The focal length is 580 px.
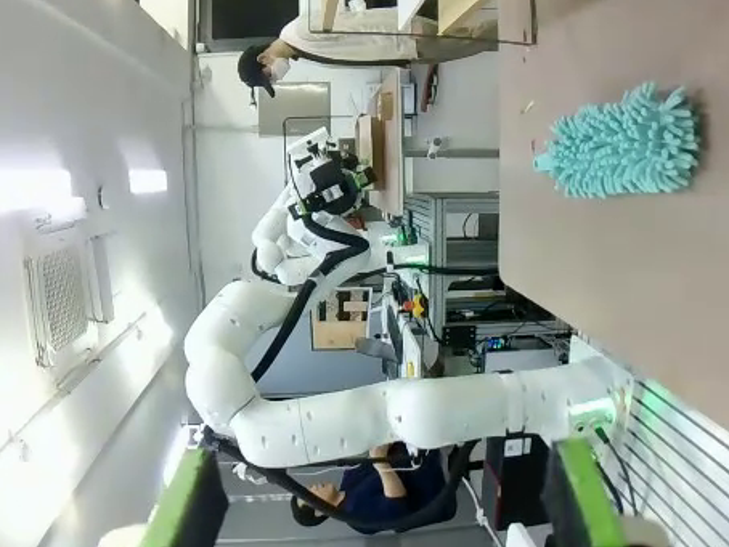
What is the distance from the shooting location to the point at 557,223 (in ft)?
2.74

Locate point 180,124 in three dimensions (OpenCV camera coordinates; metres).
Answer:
(-1.636, -1.334, 4.880)

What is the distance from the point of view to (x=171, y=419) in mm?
4052

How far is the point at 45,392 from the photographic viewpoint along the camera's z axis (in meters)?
2.36

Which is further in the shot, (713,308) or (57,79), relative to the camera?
(57,79)

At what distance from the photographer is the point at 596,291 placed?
72.1 cm

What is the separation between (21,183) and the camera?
228.0cm

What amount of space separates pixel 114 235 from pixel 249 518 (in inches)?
105.60

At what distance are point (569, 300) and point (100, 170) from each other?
10.117 feet

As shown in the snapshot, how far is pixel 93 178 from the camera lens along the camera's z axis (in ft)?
10.11

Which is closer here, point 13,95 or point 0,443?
point 0,443

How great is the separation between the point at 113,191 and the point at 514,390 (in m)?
3.11

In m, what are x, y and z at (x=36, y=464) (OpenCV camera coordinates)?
(-1.435, 0.820, 2.149)

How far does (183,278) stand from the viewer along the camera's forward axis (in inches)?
188.47

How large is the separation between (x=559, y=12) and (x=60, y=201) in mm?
2630

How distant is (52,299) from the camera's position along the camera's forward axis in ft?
8.25

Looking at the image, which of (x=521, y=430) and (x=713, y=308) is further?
(x=521, y=430)

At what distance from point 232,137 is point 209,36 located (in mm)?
1021

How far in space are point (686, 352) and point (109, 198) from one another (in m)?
3.42

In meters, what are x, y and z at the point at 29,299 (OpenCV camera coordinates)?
(-1.502, 0.105, 2.302)

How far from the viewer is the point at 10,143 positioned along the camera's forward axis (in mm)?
2184

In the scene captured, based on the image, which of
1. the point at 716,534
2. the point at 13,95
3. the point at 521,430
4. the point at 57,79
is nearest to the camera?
the point at 716,534

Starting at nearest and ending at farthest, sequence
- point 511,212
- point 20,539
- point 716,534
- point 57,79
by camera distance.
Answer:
1. point 716,534
2. point 511,212
3. point 20,539
4. point 57,79
